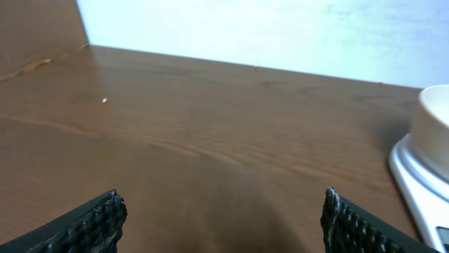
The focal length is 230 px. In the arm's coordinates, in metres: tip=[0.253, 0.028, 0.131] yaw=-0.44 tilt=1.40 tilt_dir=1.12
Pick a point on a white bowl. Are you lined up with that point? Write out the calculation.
White bowl: at (429, 134)
Where the gripper would land if lowered vertically: below the picture
Gap right in the picture ≈ 0.221 m
Gap up in the picture ≈ 0.134 m
Picture right, in the arm's axes = (cos(yaw), sin(yaw)) = (cos(-0.44), sin(-0.44)) = (0.905, -0.426)
Picture up, in the arm's axes = (-sin(yaw), cos(yaw)) = (0.426, 0.905)
Move = gap right × picture right + gap up × picture up = 0.221 × (0.905, -0.426) + 0.134 × (0.426, 0.905) = (0.257, 0.027) m
New position = tip + move = (0.253, 0.028) + (0.257, 0.027) = (0.510, 0.055) m
Length of the move = √(0.257² + 0.027²) = 0.258 m
Lined up (within 0.02 m)? 0.258 ≥ 0.02, so no
